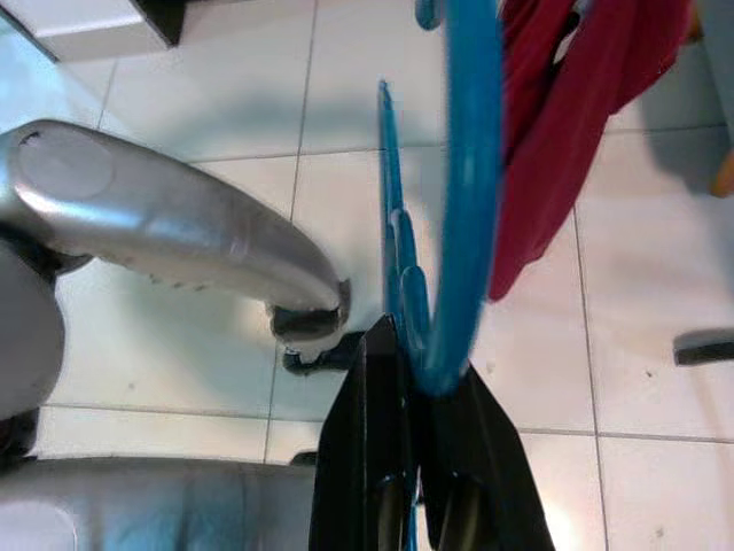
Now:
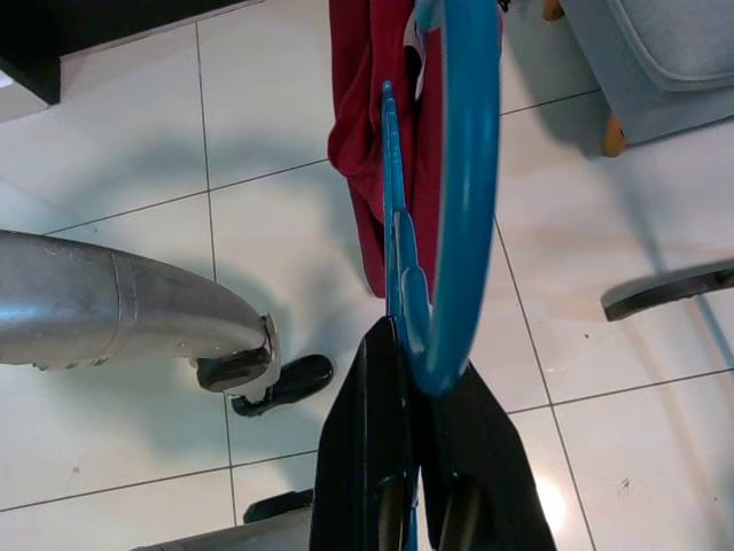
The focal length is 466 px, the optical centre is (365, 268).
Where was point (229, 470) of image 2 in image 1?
[265, 421]
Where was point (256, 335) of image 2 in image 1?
[333, 298]
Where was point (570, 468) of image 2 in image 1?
[603, 502]
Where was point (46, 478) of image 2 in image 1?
[104, 386]
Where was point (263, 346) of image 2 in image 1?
[336, 309]
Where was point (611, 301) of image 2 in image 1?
[685, 345]
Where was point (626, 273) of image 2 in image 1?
[707, 321]
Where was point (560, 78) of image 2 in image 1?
[679, 106]
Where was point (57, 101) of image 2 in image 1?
[176, 45]
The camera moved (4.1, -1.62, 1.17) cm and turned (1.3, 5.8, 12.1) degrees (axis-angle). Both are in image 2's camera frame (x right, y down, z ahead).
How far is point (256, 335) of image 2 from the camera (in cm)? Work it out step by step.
In image 1: (333, 298)
Lens distortion: small
Corrected for the turn = (333, 298) rotated by (-1.3, -5.8, -12.1) degrees = (294, 320)
Shift in x = 294 - 256 = 38 px
Pixels from centre = 294 - 365 = -71 px
Depth = (focal length * move right - pixels from centre * move ahead) / shift = (466 * 4.1 - (-71) * 1.17) / 38 = (1910.6 - (-83.07)) / 38 = 1993.67 / 38 = 52.5 cm
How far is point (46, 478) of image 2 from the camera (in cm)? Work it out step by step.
In image 1: (104, 386)
Lens distortion: small
Corrected for the turn = (104, 386) rotated by (-1.3, -5.8, -12.1) degrees = (71, 466)
Shift in x = 71 - 46 = 25 px
Pixels from centre = 71 - 365 = -294 px
Depth = (focal length * move right - pixels from centre * move ahead) / shift = (466 * 4.1 - (-294) * 1.17) / 25 = (1910.6 - (-343.98)) / 25 = 2254.58 / 25 = 90.2 cm
